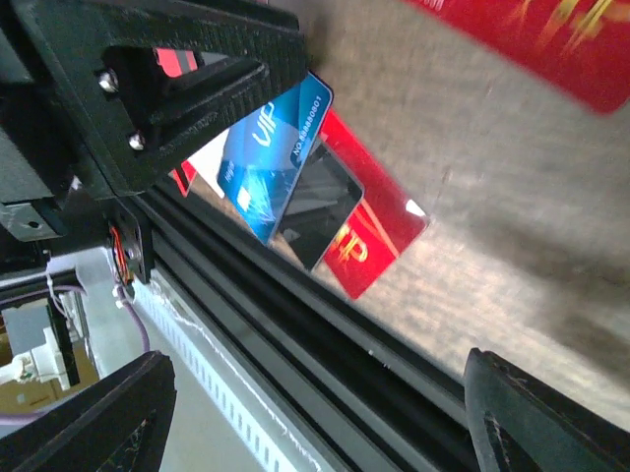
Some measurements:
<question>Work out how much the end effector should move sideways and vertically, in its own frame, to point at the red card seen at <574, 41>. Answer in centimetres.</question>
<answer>Move the gripper 5.7cm to the right and 7.5cm up.</answer>
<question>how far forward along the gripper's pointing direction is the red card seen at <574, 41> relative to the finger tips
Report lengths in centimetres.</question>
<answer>That'd be 2.5cm.</answer>
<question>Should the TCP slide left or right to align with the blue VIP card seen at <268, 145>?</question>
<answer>The answer is left.</answer>
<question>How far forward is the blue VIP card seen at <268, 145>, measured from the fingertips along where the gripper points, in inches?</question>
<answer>Something like 4.2in.</answer>
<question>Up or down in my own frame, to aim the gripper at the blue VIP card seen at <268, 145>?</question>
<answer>It's up.</answer>
